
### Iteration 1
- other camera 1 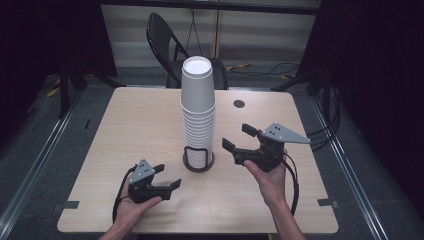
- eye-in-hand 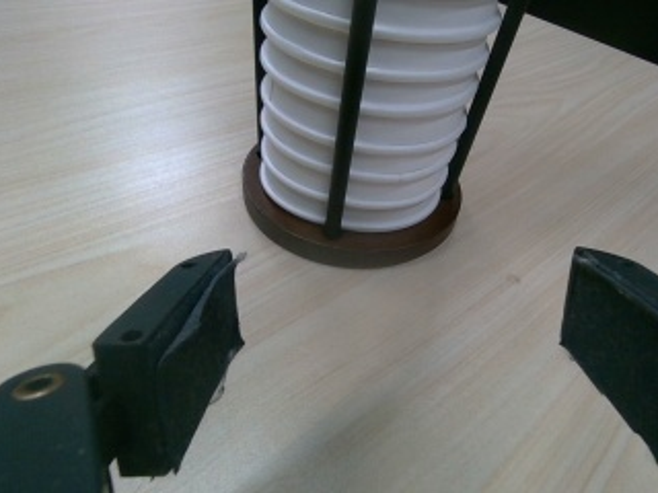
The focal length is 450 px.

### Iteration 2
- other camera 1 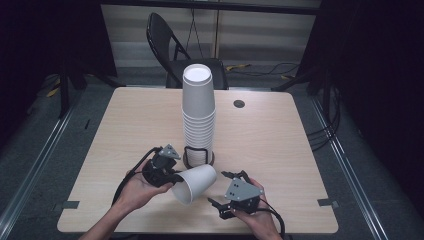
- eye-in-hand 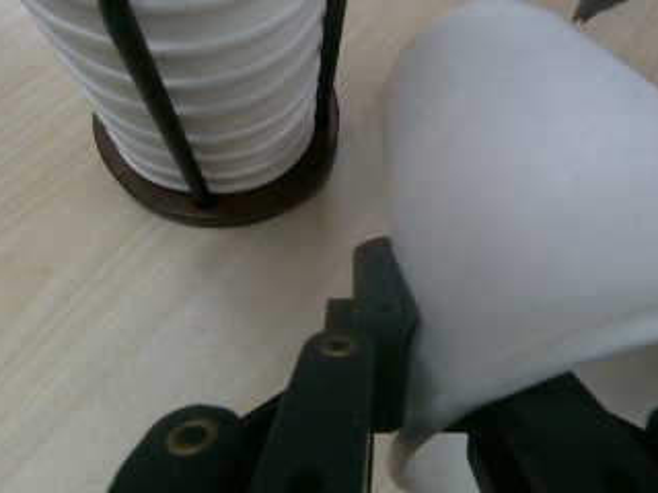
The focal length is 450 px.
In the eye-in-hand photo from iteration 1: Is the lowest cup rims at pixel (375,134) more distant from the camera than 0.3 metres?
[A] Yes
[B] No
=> B
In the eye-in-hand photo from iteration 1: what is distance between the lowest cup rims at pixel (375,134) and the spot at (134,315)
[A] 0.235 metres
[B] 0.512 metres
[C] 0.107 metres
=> C
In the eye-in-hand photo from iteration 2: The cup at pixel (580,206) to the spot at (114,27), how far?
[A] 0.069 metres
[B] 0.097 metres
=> B
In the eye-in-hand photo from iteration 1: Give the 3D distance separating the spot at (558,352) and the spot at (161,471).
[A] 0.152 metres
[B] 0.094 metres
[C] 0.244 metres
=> A
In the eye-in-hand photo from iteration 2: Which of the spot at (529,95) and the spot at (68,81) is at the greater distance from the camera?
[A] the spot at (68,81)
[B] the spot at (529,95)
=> A
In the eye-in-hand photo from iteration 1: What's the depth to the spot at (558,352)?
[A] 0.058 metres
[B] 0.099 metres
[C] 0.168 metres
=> C
